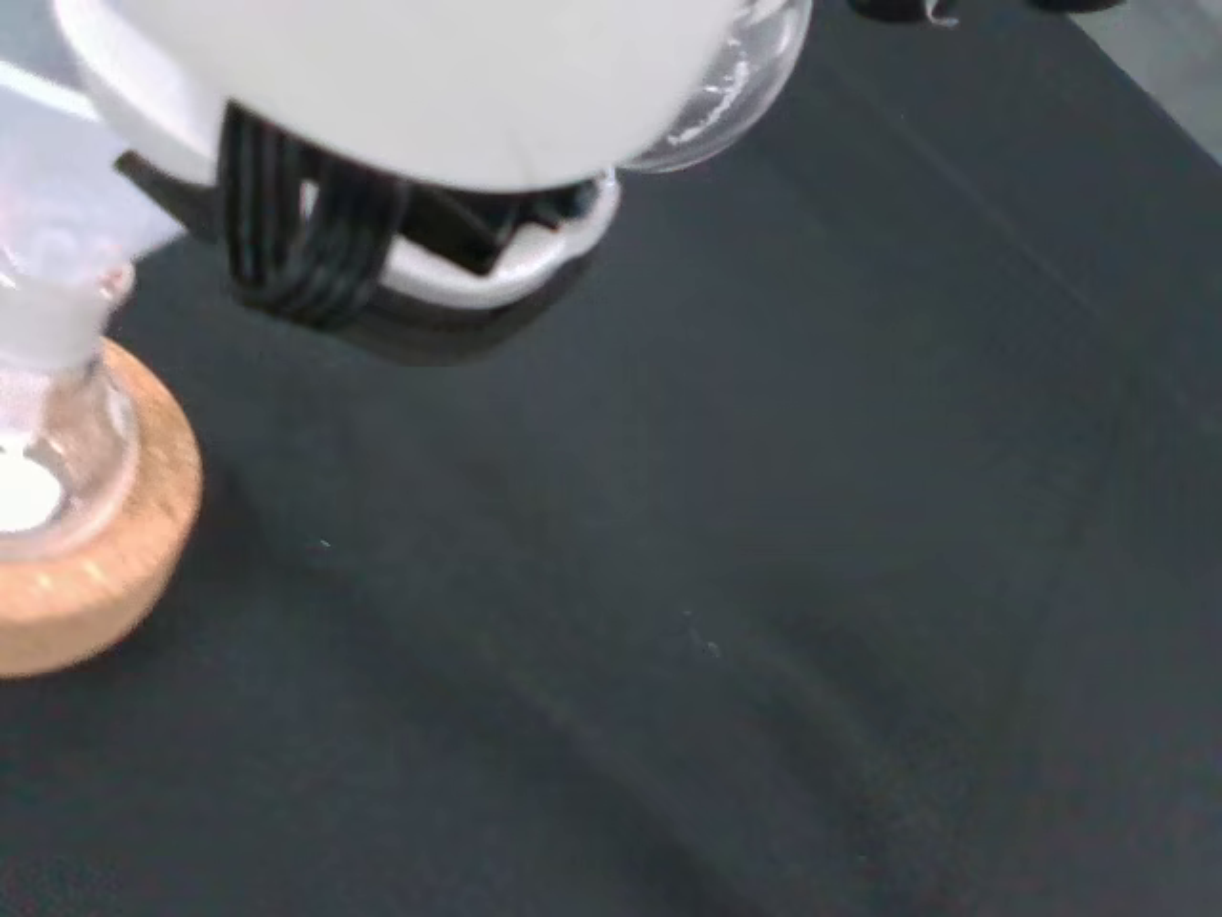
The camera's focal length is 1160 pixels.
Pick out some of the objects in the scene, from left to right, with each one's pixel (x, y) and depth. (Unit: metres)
round cork stand: [58, 614]; 0.238 m
clear round glass: [69, 436]; 0.239 m
clear glass flask: [71, 228]; 0.182 m

